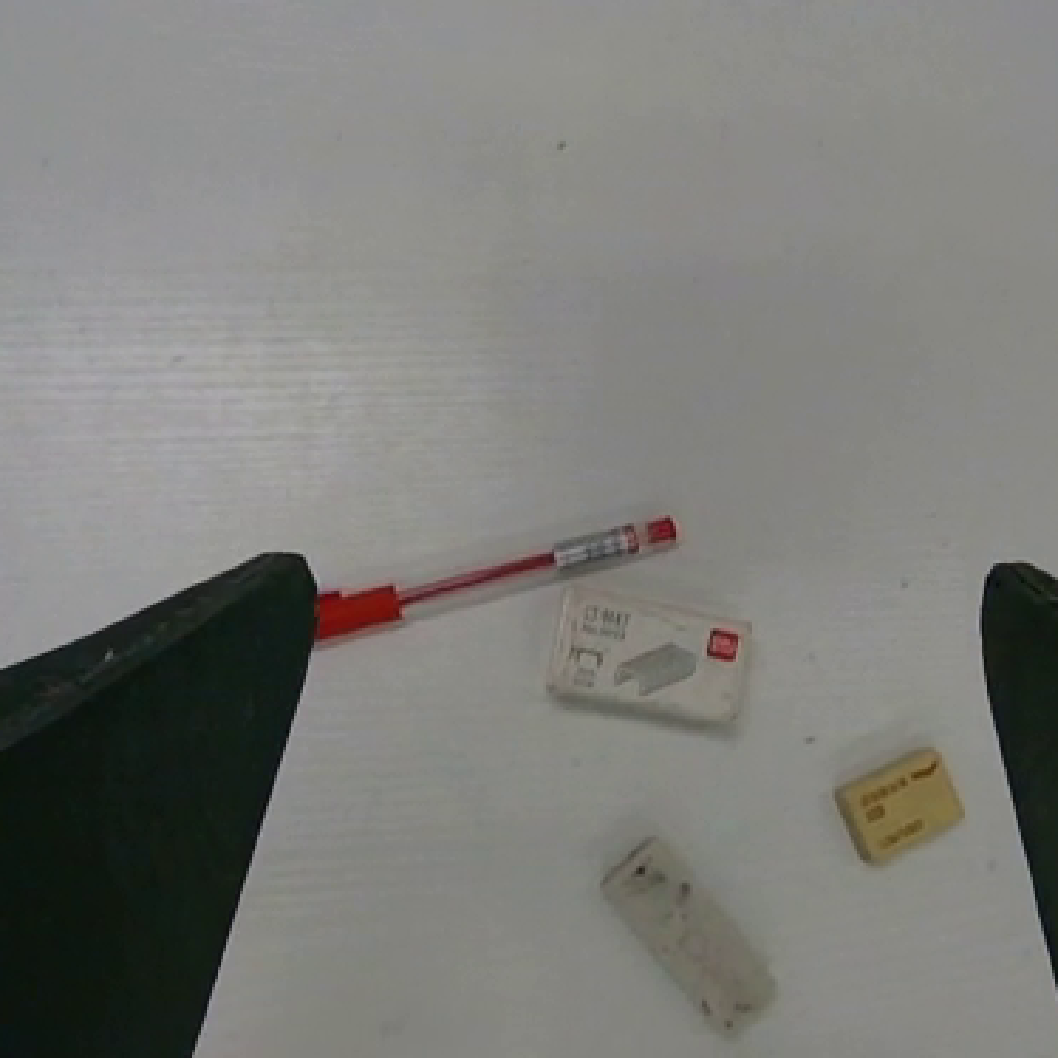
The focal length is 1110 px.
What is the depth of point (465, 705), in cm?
31.3
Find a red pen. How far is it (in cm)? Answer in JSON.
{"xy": [343, 612], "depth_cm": 30.6}
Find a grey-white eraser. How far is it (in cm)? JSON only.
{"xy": [652, 886], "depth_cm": 30.2}
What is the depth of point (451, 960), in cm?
29.5
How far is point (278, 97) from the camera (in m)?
0.35
